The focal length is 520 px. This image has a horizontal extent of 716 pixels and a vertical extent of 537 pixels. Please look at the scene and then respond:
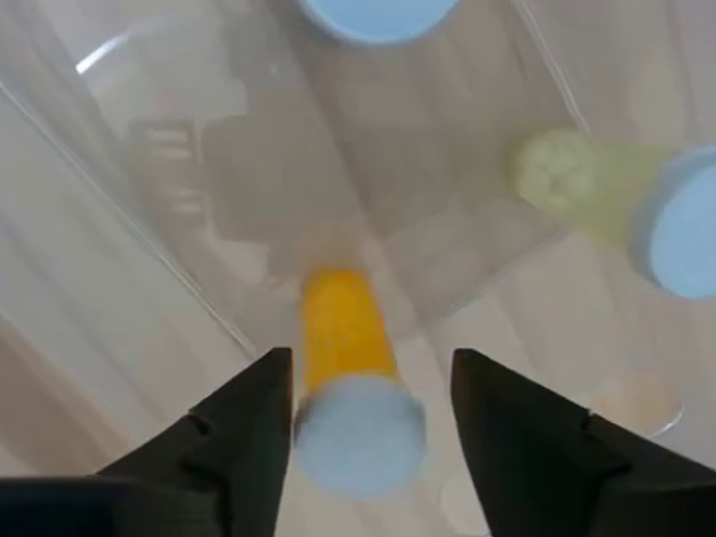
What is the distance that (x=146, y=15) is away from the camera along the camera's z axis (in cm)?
12.9

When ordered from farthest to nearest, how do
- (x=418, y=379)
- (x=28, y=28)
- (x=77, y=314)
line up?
1. (x=418, y=379)
2. (x=77, y=314)
3. (x=28, y=28)

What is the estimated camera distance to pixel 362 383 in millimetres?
105

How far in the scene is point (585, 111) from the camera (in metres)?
0.153

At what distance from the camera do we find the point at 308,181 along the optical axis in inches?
5.90

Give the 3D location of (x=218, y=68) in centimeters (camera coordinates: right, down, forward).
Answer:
(-3.7, -5.3, 13.6)

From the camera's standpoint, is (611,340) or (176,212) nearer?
(176,212)

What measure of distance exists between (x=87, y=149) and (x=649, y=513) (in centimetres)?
14.5

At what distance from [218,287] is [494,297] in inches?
3.81

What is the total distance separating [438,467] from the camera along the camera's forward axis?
0.221 meters

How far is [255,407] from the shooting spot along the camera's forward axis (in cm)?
7.5

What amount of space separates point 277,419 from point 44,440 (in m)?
0.132

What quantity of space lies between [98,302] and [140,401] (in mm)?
38

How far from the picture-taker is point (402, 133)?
14.9 centimetres

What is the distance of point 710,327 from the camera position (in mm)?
196

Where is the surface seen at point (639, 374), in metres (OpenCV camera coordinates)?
(0.108, 0.041, 0.203)

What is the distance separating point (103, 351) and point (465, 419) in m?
0.119

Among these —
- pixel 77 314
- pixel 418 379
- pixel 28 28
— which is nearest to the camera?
pixel 28 28

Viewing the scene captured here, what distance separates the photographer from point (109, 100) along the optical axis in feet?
0.442

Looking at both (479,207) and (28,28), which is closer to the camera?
(28,28)

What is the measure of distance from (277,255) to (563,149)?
0.089 m

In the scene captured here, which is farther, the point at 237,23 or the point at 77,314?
the point at 77,314

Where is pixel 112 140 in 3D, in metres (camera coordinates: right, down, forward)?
(-0.067, -0.035, 0.138)
